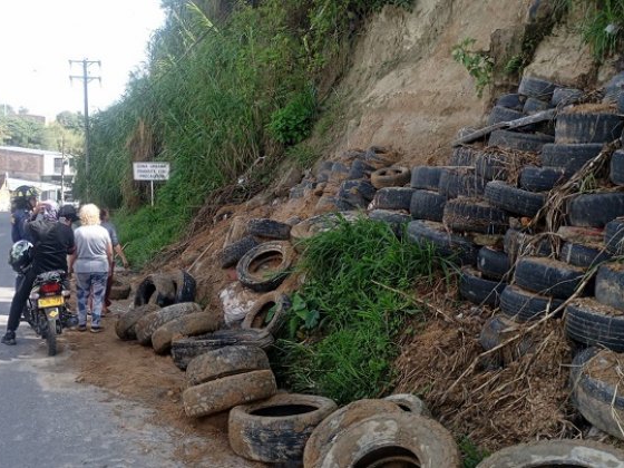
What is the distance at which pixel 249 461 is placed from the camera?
208 inches

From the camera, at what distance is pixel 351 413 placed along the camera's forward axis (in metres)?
4.97

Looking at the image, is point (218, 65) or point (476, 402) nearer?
point (476, 402)

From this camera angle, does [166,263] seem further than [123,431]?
Yes

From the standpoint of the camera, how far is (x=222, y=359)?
20.0 feet

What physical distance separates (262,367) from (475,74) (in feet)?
19.9

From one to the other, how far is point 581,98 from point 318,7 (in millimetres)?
9887

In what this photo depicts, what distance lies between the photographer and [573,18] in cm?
933

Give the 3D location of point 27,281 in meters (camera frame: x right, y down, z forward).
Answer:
(-3.39, 0.56, 8.62)

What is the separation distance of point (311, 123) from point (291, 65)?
1867 millimetres

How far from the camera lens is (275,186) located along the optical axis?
1482cm

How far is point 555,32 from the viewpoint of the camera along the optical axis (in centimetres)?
952

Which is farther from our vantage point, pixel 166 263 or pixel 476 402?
pixel 166 263

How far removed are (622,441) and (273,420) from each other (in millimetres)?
2309

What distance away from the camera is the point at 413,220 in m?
7.83

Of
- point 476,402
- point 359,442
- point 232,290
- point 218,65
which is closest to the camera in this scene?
point 359,442

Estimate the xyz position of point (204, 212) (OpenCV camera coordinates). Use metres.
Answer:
(-2.39, -0.48, 16.16)

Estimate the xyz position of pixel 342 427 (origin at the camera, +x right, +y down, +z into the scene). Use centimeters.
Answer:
(20, 129, 490)

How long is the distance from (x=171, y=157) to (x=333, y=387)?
1487 cm

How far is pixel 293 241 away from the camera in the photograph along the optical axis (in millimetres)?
9388

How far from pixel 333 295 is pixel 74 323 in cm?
364

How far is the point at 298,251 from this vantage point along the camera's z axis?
9.03m

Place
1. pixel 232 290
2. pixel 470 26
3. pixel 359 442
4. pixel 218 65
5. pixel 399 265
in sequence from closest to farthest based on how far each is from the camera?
pixel 359 442 → pixel 399 265 → pixel 232 290 → pixel 470 26 → pixel 218 65
